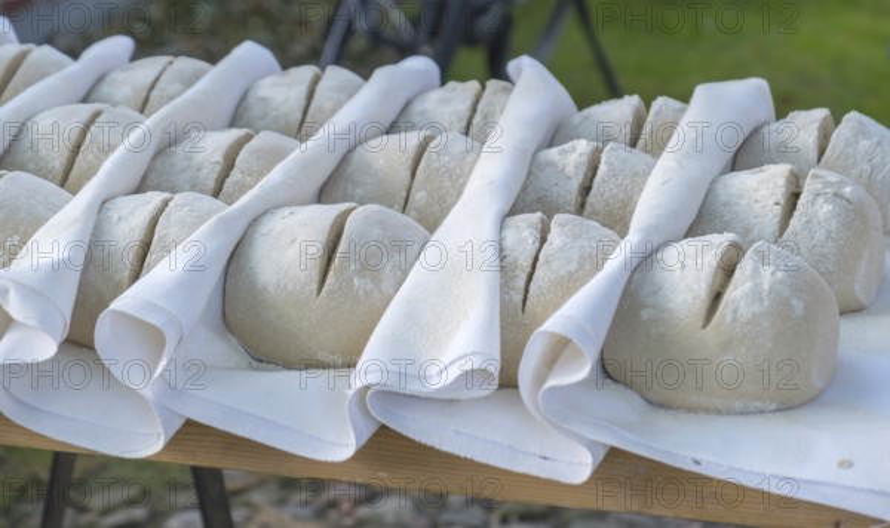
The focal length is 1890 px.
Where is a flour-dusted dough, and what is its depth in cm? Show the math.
Location: (724, 330)
Edges: (611, 327), (837, 330)
Size in the image = sqrt((837 - 611)**2 + (330 - 327)**2) = 226 px
Real size ~ 18.0 cm
Depth = focal length * real size / size in the image = 1890 * 18.0 / 226 = 150.5 cm
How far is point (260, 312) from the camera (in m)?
1.595
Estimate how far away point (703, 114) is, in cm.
178.7
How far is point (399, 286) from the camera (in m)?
1.596
